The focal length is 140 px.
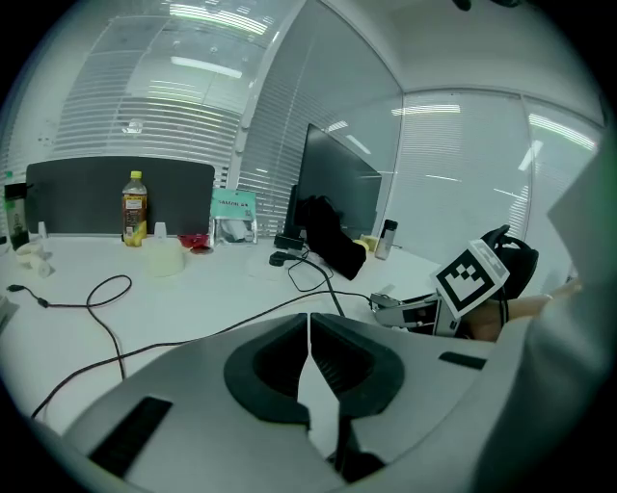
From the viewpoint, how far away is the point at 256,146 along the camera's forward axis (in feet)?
1.599

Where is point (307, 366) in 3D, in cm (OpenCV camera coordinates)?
(-0.1, 14.2, 14.0)

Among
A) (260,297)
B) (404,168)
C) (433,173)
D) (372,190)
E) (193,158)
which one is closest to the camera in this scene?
(260,297)

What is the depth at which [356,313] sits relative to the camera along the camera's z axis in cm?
25.5

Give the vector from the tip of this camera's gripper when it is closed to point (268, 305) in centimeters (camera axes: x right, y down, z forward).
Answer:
(-7.5, 5.1, 12.3)

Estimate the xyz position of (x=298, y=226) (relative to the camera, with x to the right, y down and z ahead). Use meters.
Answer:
(-0.033, -0.064, 0.509)

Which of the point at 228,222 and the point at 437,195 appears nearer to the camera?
the point at 228,222

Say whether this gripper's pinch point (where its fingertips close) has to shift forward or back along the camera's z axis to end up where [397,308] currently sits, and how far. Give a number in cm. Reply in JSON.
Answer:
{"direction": "forward", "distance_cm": 7.7}

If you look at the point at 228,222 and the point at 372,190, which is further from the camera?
the point at 372,190

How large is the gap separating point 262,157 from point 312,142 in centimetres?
21.1

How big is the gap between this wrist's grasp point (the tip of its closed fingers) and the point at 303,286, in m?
0.211

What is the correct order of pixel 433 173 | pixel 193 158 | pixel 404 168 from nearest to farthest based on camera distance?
pixel 193 158, pixel 433 173, pixel 404 168

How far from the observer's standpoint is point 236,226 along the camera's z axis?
0.468 m

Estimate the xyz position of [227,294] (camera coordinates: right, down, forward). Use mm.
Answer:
(-145, 89, 236)

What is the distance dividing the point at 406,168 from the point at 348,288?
134.7cm

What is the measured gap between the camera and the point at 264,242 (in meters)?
0.554

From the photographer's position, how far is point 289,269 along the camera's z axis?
38.4 cm

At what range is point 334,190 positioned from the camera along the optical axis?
56.9cm

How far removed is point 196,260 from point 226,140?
42.2cm

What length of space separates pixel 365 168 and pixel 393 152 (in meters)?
0.796

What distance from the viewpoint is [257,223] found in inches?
23.56

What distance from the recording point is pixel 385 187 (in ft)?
3.817

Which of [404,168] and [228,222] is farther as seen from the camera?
[404,168]

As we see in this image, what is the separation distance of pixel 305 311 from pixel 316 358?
0.147m

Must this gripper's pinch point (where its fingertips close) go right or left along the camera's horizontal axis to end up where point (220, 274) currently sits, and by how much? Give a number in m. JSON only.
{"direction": "left", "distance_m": 0.198}

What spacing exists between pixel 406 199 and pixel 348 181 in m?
0.863

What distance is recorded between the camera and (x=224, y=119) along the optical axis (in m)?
0.376
